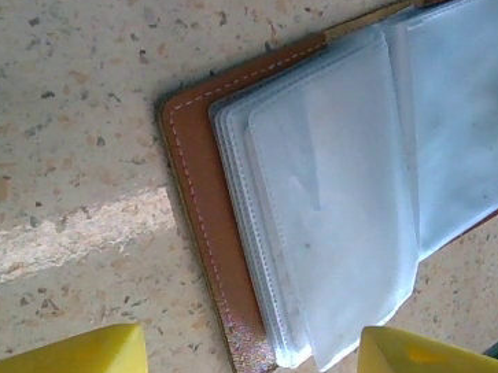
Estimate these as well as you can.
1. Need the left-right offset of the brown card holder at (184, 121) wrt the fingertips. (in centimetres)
Left by 1.7 centimetres.
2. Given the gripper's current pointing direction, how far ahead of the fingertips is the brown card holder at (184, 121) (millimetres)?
56 millimetres.
